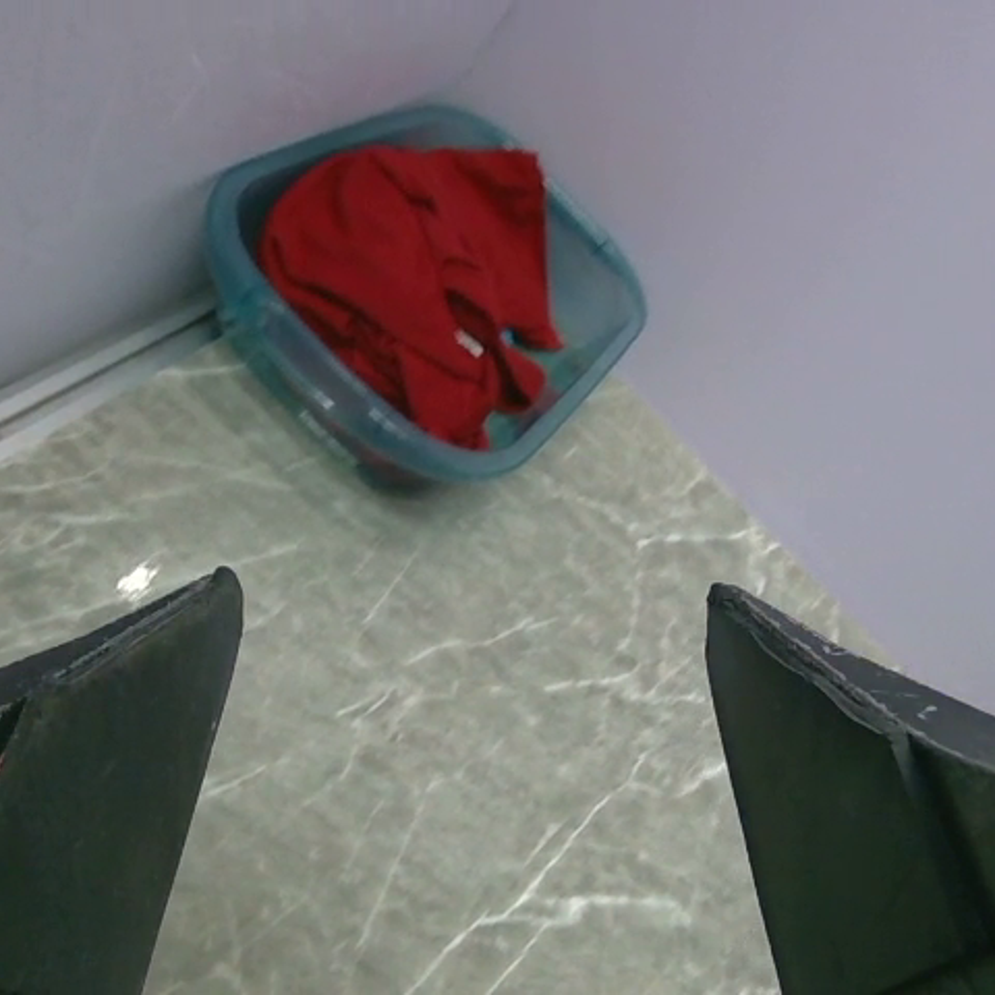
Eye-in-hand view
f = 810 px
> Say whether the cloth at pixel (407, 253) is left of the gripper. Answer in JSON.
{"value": true}
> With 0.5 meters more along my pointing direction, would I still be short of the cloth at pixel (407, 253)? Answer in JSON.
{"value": false}
